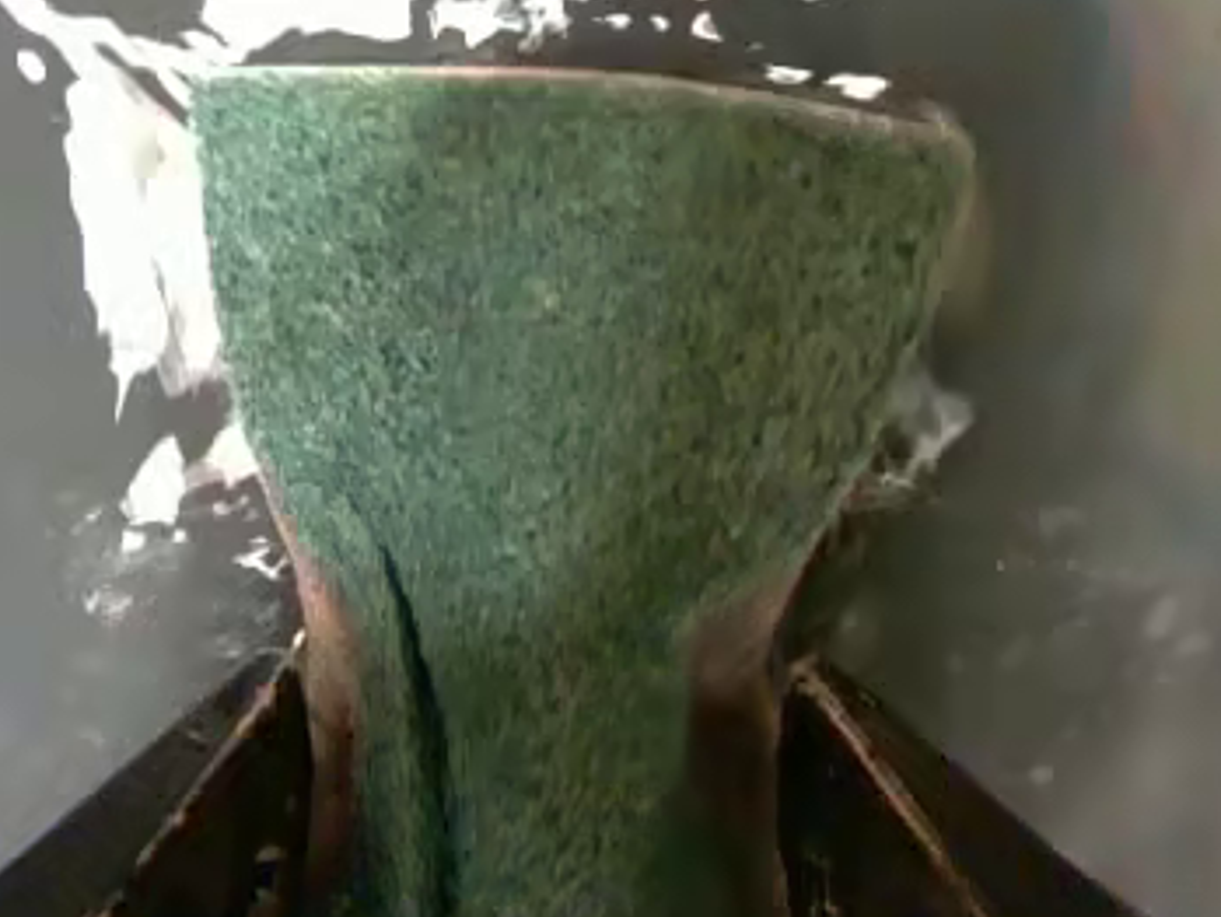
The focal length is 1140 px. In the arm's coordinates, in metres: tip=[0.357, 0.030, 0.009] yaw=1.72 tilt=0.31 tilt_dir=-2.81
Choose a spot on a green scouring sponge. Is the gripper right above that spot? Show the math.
Green scouring sponge: at (551, 407)
Going straight down, the gripper lands at: (536, 717)
Offset right in the picture ≈ 0.002 m
Offset up in the picture ≈ 0.029 m
Picture right, in the arm's axes = (cos(yaw), sin(yaw)) = (cos(1.72), sin(1.72)) = (-0.149, 0.989)
Picture up, in the arm's axes = (-sin(yaw), cos(yaw)) = (-0.989, -0.149)
Move = offset right · picture right + offset up · picture up = 0.002 · (-0.149, 0.989) + 0.029 · (-0.989, -0.149) = (-0.029, -0.002) m
Target = tip + move = (0.357, 0.030) + (-0.029, -0.002) = (0.328, 0.028) m
Length of the move = √((-0.029)² + (-0.002)²) = 0.029 m
Lined up (within 0.02 m)? 0.029 ≥ 0.02, so no
